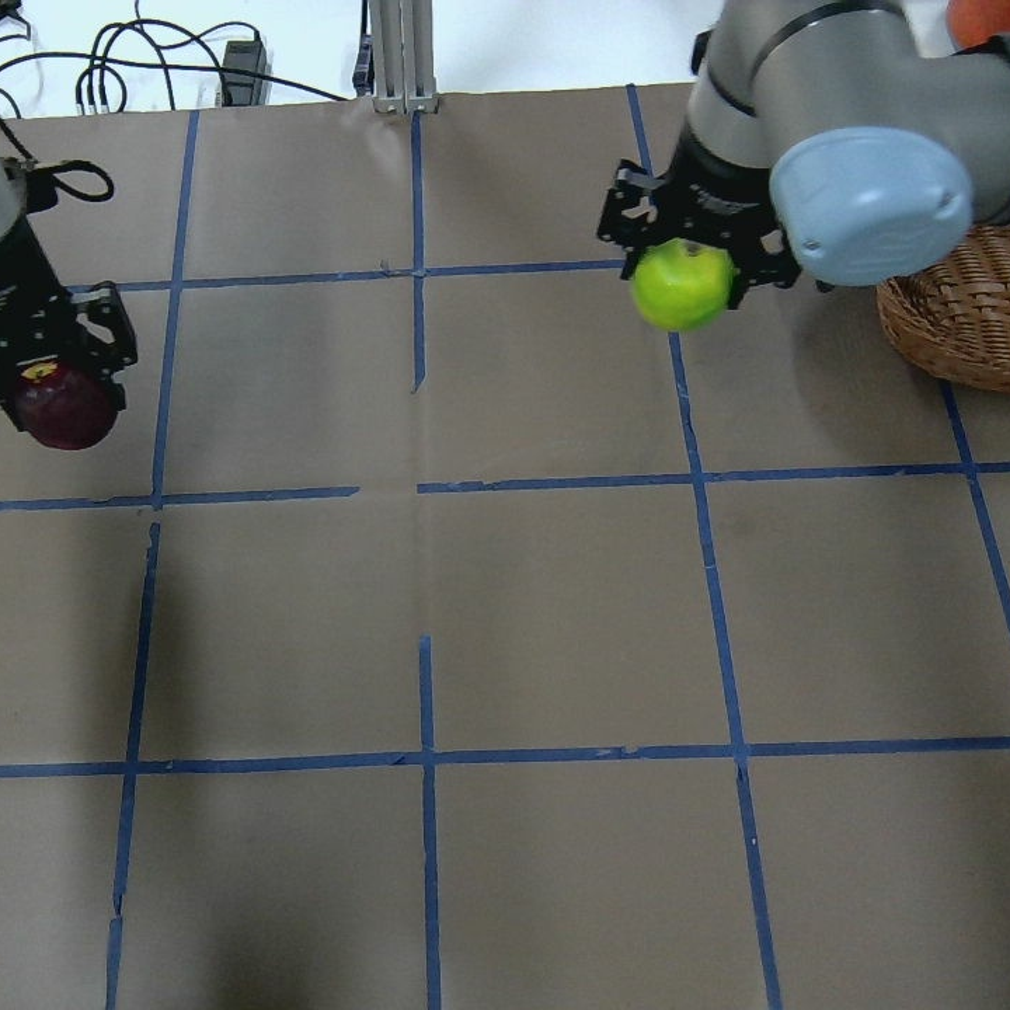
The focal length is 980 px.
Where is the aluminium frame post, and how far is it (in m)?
(403, 31), 0.974 m
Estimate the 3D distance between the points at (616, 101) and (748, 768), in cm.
51.2
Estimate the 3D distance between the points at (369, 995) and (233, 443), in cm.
47.8
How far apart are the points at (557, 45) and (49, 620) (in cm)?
90.7
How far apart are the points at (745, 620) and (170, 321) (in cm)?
61.1
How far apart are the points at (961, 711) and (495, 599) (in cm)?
37.8
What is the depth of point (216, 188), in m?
1.044
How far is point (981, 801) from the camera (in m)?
0.749
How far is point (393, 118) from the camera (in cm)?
105.3
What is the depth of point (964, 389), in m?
0.894
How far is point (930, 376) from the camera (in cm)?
89.4
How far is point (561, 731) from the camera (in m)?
0.790
